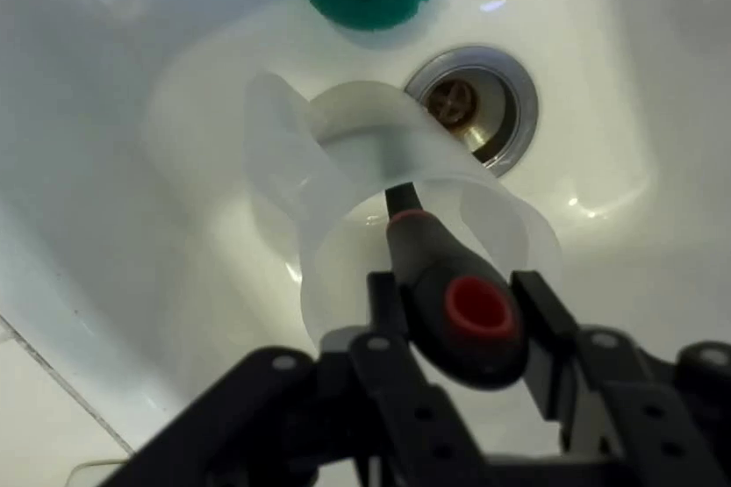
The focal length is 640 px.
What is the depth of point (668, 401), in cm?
10.0
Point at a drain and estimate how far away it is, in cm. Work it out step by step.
Position in the image: (472, 86)
Edge pixels: (439, 55), (530, 141)
Span in pixels = sqrt((530 - 439)^2 + (141 - 55)^2) = 125 px
Real span: about 9.8 cm
Distance = focal length * real span / span in pixels = 640 * 9.8 / 125 = 50.2 cm
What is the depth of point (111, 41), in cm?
42.6
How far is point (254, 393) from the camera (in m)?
0.110
